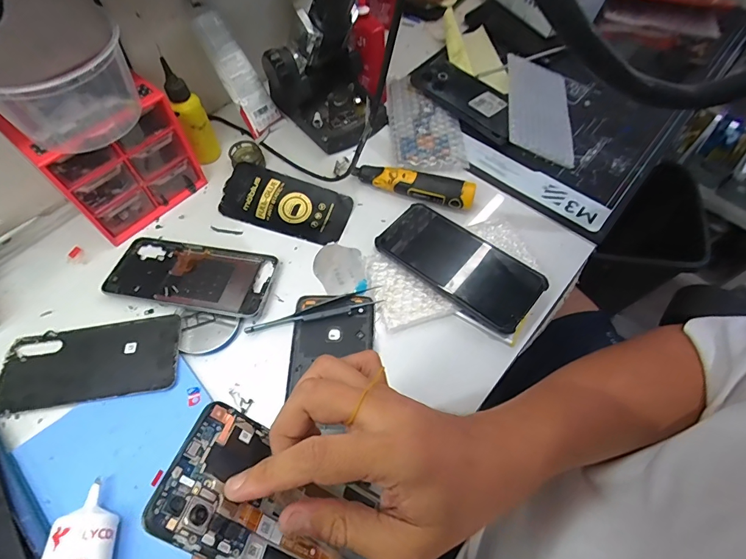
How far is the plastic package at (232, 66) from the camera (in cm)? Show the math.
Endpoints: (198, 14), (268, 131)
True span ≈ 16.2 cm
Span in the image = √((268 - 198)² + (131 - 14)²) = 136 px
Focal length ≈ 400 px
Distance = focal length · true span / span in the image = 400 · 16.2 / 136 = 47.6 cm
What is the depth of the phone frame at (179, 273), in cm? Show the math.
Endpoints: (118, 261), (270, 290)
True span ≈ 15.8 cm
Span in the image = √((270 - 118)² + (290 - 261)²) = 155 px
Distance = focal length · true span / span in the image = 400 · 15.8 / 155 = 40.8 cm
